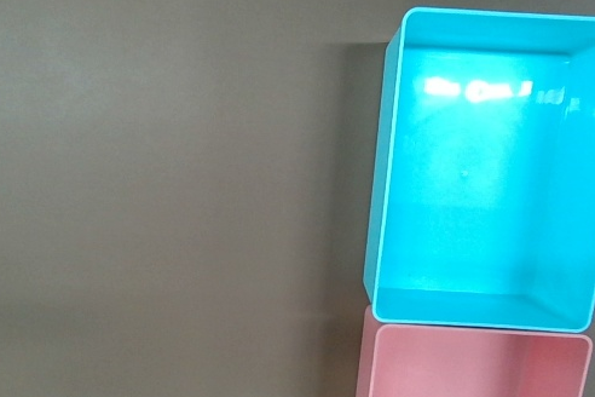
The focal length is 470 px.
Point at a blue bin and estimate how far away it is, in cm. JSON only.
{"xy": [506, 119], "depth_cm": 56.3}
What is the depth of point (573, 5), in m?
0.535
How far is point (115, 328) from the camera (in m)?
0.620
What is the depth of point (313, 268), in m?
0.600
